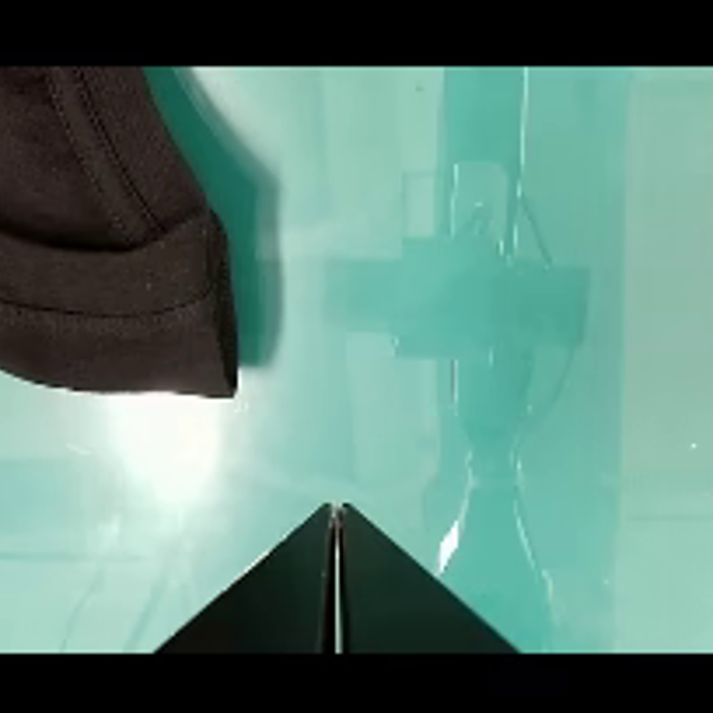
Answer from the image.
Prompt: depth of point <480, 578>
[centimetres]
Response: 27.3

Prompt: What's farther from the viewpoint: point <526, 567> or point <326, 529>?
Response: point <526, 567>

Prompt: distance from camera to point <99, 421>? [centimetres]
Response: 26.8

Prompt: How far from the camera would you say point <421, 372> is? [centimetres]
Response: 25.6

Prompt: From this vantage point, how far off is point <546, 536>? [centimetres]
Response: 26.8

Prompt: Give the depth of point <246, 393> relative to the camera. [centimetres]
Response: 26.2

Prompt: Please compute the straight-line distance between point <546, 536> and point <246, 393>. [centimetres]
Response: 11.0

